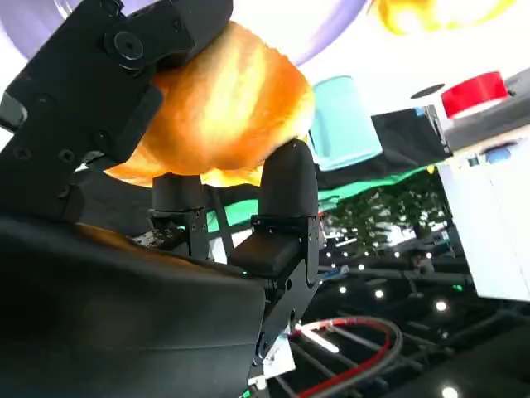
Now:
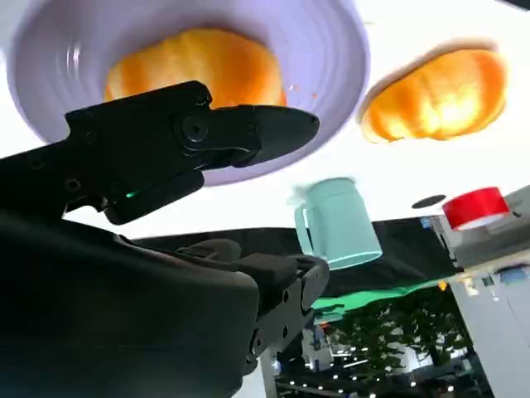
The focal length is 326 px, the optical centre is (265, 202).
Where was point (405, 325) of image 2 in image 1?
[392, 206]
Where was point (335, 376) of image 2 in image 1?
[329, 254]
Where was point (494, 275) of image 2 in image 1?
[481, 155]
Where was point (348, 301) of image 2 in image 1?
[342, 192]
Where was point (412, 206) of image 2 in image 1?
[411, 97]
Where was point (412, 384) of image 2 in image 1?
[396, 254]
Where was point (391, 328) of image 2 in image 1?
[379, 210]
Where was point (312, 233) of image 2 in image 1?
[314, 135]
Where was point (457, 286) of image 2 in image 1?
[444, 168]
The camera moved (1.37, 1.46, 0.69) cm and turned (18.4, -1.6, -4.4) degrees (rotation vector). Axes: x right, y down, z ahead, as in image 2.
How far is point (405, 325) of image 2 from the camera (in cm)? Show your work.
Match in image 1: (392, 206)
Lens distortion: small
Without the rotation = (392, 206) rotated by (-18.4, 1.6, 4.4) degrees = (406, 327)
Parallax in y = 327 - 325 = 2 px, too small to triangulate
Depth by eye ≈ 382.4 cm
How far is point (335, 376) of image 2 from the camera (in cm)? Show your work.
Match in image 1: (329, 254)
Lens distortion: small
Without the rotation = (329, 254) rotated by (-18.4, 1.6, 4.4) degrees = (338, 378)
Parallax in x = 338 - 335 = 3 px, too small to triangulate
Depth by eye ≈ 447.7 cm
